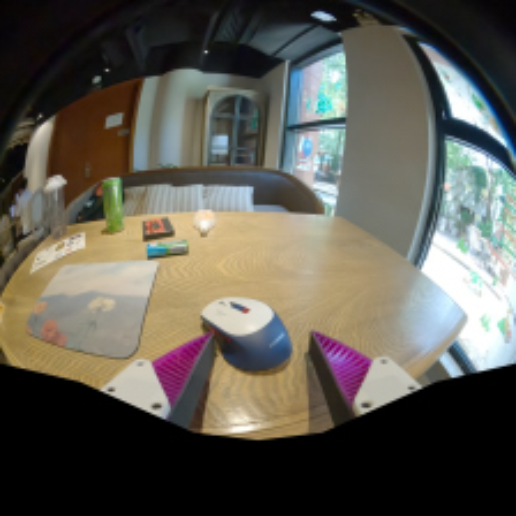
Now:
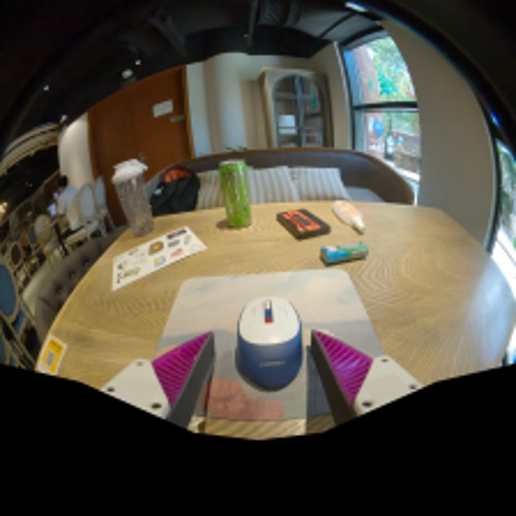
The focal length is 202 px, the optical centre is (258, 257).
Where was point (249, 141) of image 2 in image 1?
[183, 159]
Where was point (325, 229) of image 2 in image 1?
[170, 232]
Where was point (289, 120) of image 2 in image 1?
[222, 140]
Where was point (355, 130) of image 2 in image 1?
[285, 150]
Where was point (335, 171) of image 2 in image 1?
[247, 189]
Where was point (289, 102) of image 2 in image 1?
[226, 122]
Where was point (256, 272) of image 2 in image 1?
[100, 263]
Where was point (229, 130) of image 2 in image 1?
[166, 147]
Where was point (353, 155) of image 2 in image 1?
[271, 174]
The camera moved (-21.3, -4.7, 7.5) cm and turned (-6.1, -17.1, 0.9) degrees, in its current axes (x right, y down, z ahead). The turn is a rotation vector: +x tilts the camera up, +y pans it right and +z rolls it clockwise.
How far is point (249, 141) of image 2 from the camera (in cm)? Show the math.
Same point in image 1: (183, 159)
Lens distortion: too large to triangulate
Depth by eye ~ 245.2 cm
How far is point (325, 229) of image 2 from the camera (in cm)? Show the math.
Same point in image 1: (170, 232)
Lens distortion: too large to triangulate
Depth by eye ~ 40.1 cm
